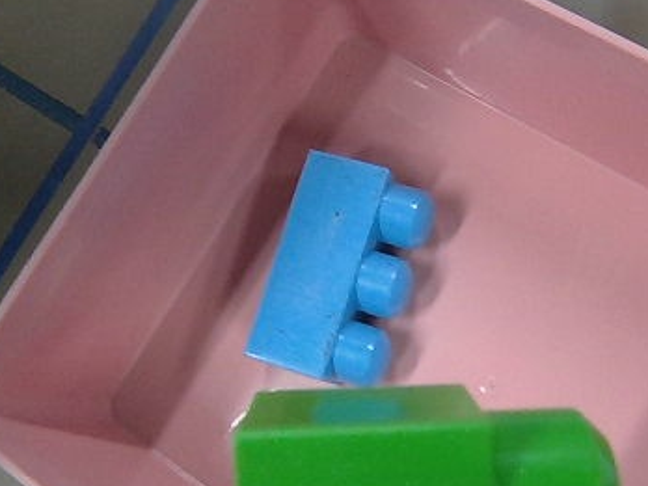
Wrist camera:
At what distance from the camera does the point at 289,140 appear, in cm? Roughly 42.1 cm.
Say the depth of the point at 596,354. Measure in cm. About 36.5 cm.
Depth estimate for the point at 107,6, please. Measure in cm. 47.0 cm or so.
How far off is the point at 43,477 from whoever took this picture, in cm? Roughly 32.0 cm.
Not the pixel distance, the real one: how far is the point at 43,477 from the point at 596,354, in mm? Somewhere around 229 mm.
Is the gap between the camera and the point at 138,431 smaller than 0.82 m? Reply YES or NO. YES
